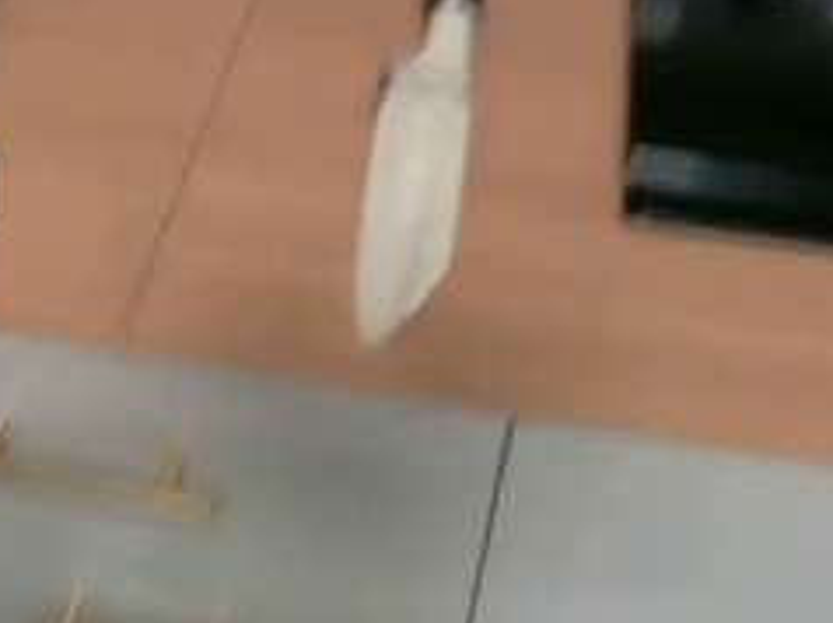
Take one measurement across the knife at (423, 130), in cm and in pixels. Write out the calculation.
True span ≈ 4.1 cm
Opposite edges: (377, 124), (468, 136)
Span in pixels = √((468 − 377)² + (136 − 124)²) = 92 px
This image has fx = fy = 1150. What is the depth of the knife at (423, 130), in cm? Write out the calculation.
Distance from the camera = focal length × true span / span in pixels = 1150 × 4.1 / 92 = 51.2 cm
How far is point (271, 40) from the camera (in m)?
0.577
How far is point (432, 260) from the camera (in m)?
0.474
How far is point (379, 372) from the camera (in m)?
0.450
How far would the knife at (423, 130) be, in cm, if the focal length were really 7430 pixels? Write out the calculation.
Distance from the camera = focal length × true span / span in pixels = 7430 × 4.1 / 92 = 331.1 cm
